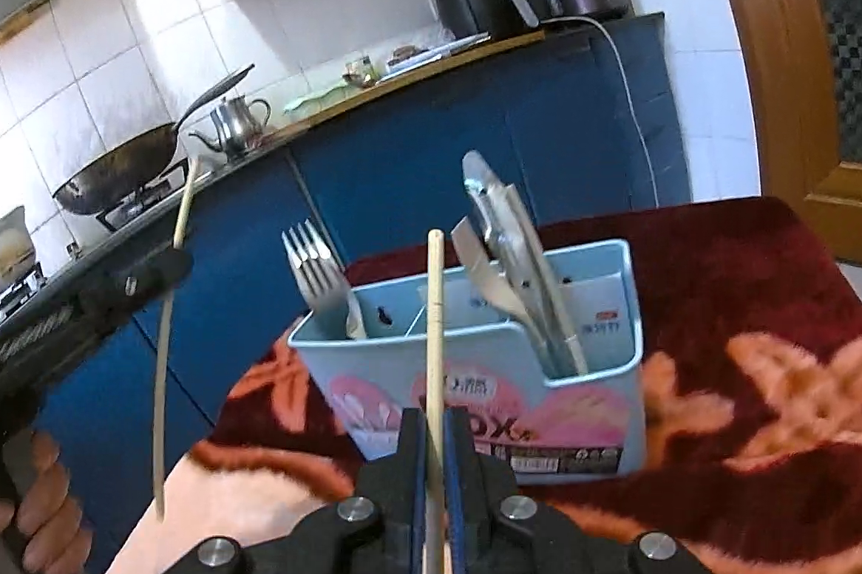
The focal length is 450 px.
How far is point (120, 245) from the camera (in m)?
0.610
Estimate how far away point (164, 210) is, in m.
0.628
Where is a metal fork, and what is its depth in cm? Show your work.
Location: (318, 277)
Endpoints: (302, 295), (344, 275)
Size in the image = √((344 − 302)² + (295 − 275)²) = 47 px
Physical size ≈ 3.0 cm
Distance = focal length × physical size / size in the image = 450 × 3.0 / 47 = 28.7 cm
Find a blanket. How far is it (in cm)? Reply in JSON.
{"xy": [787, 467], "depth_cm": 16.8}
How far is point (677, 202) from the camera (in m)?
1.367
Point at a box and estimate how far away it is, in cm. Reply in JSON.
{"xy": [574, 427], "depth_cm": 21.1}
